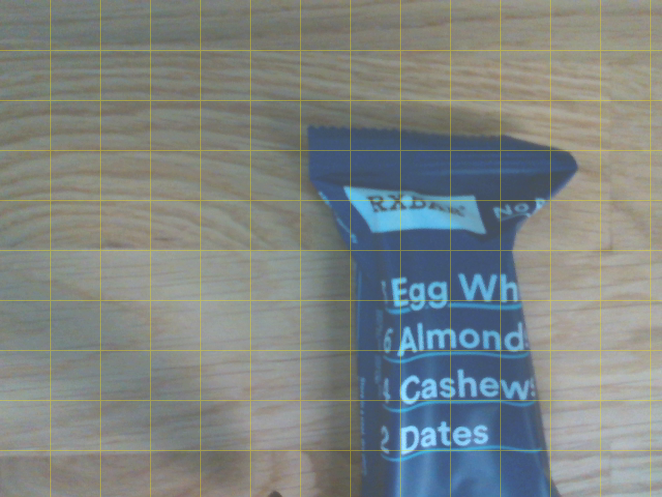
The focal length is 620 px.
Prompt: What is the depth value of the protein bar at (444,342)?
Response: 141mm, roughly.

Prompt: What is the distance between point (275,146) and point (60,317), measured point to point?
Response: Roughly 67mm.

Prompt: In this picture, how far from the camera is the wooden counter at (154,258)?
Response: Depth: 155mm.

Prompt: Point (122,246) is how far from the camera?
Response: It's 154mm away.

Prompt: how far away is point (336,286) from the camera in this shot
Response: I'd say 160mm.

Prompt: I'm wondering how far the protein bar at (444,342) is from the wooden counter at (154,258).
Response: I'd say 73mm.

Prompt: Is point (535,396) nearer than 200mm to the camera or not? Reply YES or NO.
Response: YES

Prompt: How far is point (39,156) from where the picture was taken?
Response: Point (39,156) sits about 152mm away.

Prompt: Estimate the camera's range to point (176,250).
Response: It's about 156mm away.

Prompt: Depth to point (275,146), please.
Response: About 158mm from the camera.

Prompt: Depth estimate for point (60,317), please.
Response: Around 153mm.

